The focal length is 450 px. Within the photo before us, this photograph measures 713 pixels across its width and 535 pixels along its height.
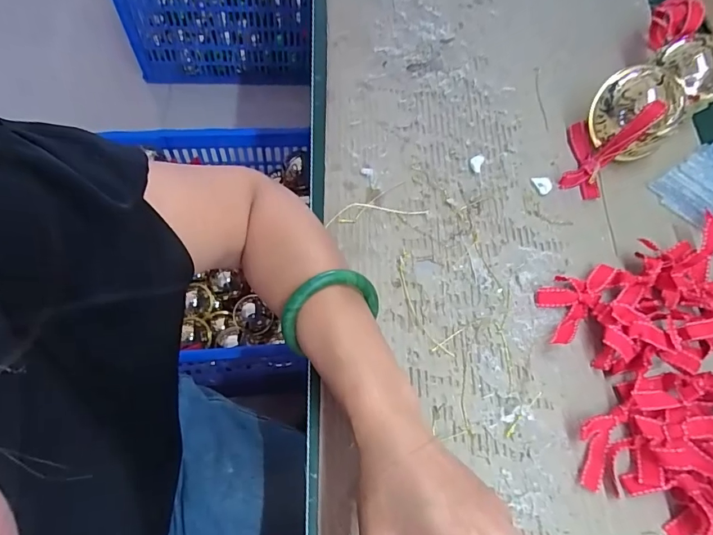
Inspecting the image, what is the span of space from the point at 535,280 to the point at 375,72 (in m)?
0.278

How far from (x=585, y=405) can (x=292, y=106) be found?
1.367m

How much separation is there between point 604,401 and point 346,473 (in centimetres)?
21.6

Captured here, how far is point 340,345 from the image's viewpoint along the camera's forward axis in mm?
311

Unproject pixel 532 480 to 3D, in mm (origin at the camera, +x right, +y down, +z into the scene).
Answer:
(132, 161, 342)

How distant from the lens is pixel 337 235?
410 mm

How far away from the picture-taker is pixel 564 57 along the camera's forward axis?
54.5 cm

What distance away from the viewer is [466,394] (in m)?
0.365

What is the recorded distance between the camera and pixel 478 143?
47.5 cm

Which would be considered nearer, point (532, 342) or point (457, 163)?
point (532, 342)

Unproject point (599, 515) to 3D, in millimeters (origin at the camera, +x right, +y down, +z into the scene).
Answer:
(177, 183, 336)

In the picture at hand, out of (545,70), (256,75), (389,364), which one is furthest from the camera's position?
(256,75)

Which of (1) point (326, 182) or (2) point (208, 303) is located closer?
(1) point (326, 182)

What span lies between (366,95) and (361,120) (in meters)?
0.033

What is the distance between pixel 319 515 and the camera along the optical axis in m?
0.320

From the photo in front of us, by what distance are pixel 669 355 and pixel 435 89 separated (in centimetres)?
33.2

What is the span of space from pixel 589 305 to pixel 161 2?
1446mm

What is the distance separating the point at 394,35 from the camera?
0.528 m

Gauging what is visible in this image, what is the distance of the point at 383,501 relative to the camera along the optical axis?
0.251 metres

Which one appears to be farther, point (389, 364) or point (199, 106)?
point (199, 106)

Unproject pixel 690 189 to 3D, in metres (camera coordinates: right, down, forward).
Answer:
(0.323, -0.074, 0.468)

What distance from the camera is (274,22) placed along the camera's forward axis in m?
1.327

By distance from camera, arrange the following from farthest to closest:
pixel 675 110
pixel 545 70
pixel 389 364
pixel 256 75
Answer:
pixel 256 75
pixel 545 70
pixel 675 110
pixel 389 364
